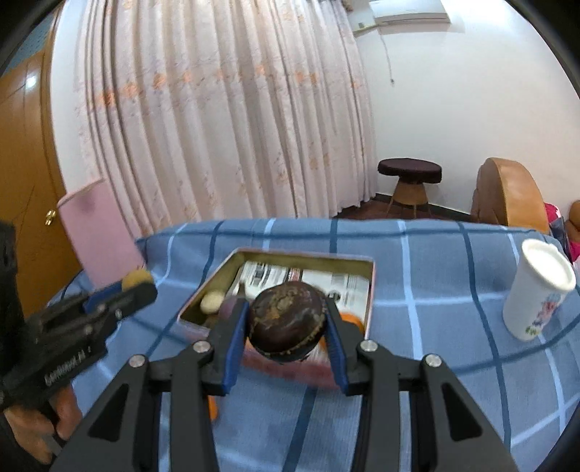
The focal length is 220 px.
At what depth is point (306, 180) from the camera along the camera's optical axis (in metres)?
1.61

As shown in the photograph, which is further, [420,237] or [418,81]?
[418,81]

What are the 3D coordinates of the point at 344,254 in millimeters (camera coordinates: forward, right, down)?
(307, 86, 8)

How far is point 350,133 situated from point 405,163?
59.7cm

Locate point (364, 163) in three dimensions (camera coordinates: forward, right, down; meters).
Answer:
(2.114, 0.861, -0.899)

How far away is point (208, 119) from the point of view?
1.02 m

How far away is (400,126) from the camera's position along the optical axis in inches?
73.26

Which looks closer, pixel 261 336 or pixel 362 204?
pixel 261 336

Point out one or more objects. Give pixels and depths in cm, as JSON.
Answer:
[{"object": "tin", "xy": [301, 261], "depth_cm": 30.6}, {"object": "dark wrinkled fruit", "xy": [286, 321], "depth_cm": 9.6}]

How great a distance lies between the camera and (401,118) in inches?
71.11

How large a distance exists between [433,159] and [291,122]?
1.58m

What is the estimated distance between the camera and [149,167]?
856 mm

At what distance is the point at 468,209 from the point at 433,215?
1.457ft

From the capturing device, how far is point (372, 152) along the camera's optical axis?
2.16m

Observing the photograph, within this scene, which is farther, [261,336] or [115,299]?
[115,299]

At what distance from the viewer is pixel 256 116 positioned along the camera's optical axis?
1193mm

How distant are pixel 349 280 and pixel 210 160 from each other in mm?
1100

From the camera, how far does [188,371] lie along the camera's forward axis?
0.198 ft
